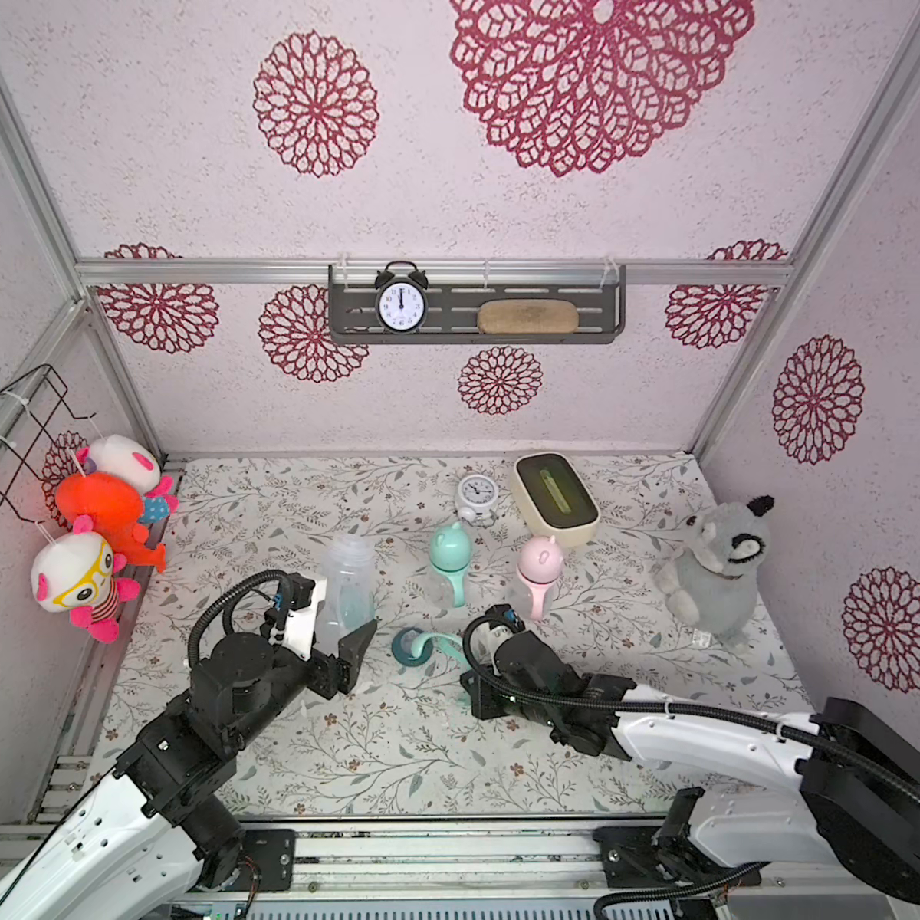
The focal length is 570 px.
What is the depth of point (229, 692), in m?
0.51
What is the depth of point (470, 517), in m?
1.10
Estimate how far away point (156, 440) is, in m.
1.25
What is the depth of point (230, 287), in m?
0.98
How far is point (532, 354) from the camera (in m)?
1.10
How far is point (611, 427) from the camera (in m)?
1.24
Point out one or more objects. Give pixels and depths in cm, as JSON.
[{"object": "orange red plush", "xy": [106, 499], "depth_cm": 90.5}, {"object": "black alarm clock", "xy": [402, 304], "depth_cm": 91.6}, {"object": "white plush yellow glasses", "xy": [76, 572], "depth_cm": 81.2}, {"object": "white pink plush top", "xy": [111, 455], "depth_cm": 95.4}]
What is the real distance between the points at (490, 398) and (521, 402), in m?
0.07
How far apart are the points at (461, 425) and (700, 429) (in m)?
0.51
